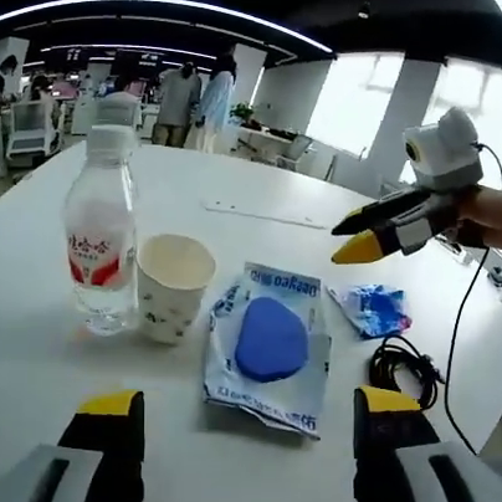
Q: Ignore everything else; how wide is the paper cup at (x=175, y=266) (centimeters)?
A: Approx. 5.0 cm
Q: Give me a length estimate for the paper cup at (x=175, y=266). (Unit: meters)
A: Approx. 0.093 m
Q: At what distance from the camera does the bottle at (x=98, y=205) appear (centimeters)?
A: Approx. 14.1 cm
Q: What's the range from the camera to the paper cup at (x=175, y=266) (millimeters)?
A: Approx. 235 mm
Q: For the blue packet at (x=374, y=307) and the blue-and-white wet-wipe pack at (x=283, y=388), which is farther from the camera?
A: The blue packet
